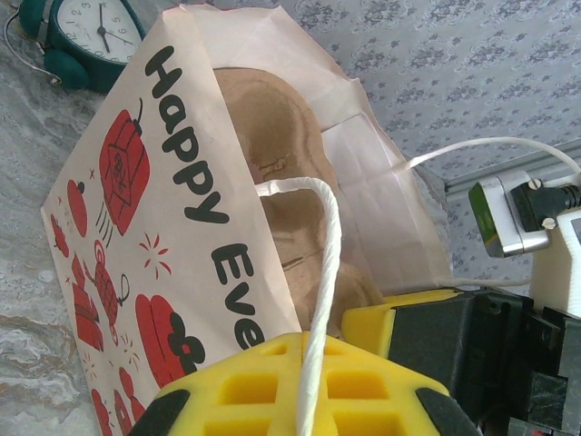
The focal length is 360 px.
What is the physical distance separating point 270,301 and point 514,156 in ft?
2.84

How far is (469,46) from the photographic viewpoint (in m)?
0.52

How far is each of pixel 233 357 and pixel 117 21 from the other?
0.38 meters

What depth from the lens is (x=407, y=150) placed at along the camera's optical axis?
789 mm

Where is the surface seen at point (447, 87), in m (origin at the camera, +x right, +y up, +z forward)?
(0.259, 0.223, 0.603)

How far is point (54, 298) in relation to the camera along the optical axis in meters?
0.30

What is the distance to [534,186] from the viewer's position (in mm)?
166

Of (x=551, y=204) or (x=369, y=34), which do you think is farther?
(x=369, y=34)

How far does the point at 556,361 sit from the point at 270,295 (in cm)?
11.4

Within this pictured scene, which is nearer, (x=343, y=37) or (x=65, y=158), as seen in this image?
(x=65, y=158)

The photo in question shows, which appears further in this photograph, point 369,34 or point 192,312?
point 369,34

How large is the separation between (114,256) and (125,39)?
0.25 meters

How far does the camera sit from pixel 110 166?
0.18m

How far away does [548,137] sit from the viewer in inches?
28.63

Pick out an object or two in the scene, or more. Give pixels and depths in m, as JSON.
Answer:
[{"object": "teal alarm clock", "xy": [86, 32], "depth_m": 0.320}, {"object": "red-and-white paper bag", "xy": [155, 209], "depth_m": 0.153}]

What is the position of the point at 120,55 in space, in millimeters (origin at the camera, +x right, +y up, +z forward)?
(-166, 154, 335)

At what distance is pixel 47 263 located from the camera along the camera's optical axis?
0.30 m

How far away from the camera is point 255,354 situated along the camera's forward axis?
0.08 metres
